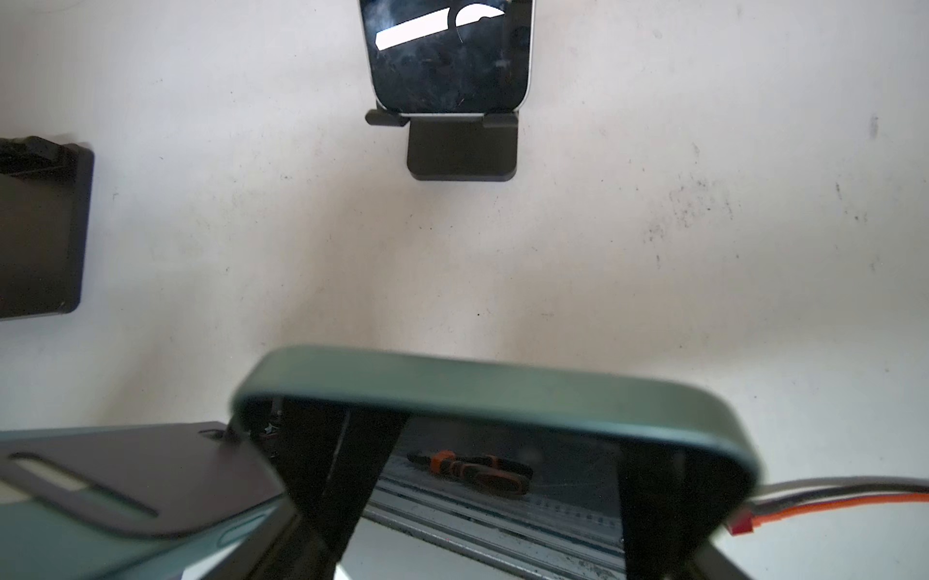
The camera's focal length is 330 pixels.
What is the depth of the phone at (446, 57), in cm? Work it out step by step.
True span ≈ 7.1 cm
Endpoints: (368, 57), (530, 57)
Span in pixels = 530 − 368 = 162 px
Distance from the camera = focal length × true span / span in pixels = 330 × 7.1 / 162 = 14.5 cm
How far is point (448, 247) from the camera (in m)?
0.211
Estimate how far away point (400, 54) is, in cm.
14.5
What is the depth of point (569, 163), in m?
0.213
